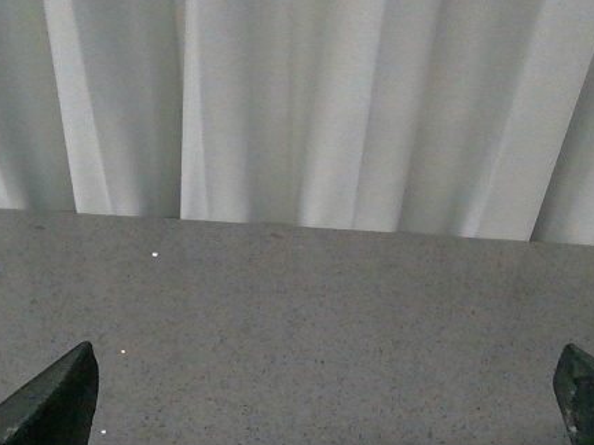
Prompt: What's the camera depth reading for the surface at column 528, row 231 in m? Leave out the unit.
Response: 0.687

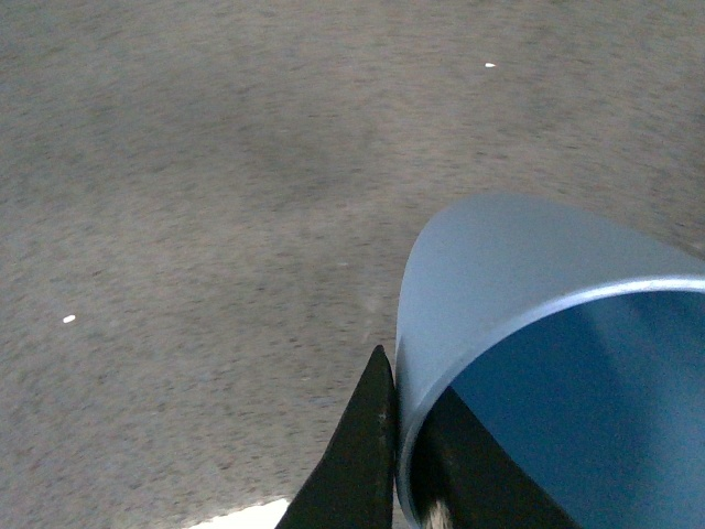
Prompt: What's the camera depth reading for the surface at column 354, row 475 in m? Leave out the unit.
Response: 0.063

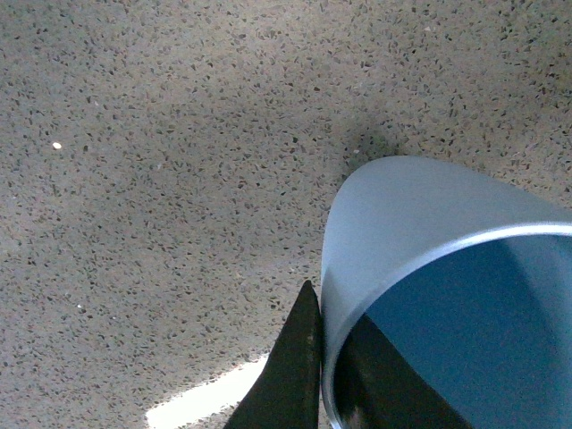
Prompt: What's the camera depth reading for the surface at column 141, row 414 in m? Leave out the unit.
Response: 0.215

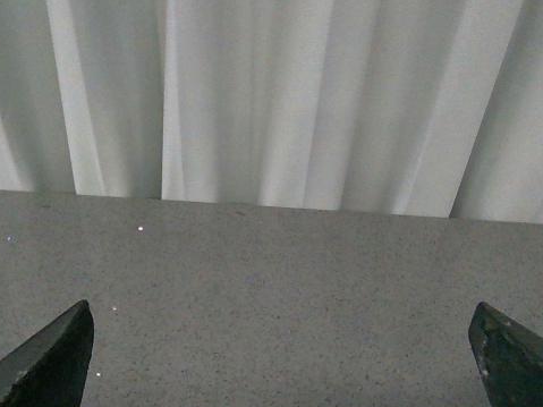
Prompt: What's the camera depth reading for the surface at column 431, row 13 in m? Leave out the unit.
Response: 0.564

